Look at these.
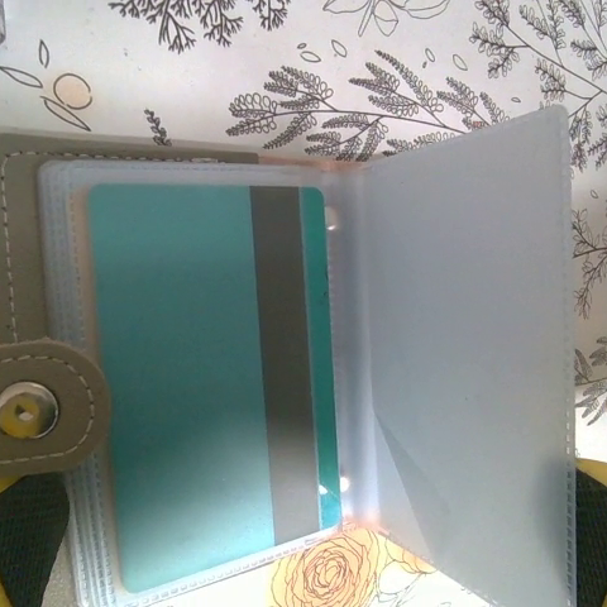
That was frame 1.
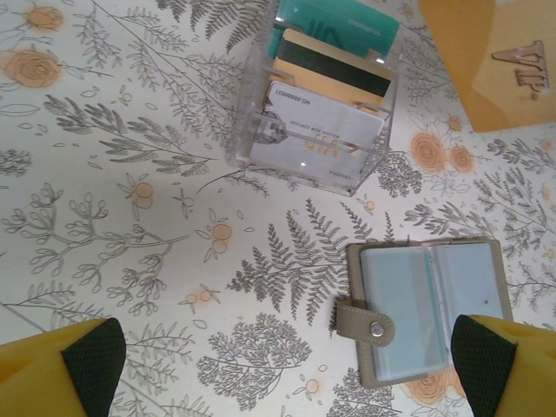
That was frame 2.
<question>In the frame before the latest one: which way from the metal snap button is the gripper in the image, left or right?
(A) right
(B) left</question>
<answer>A</answer>
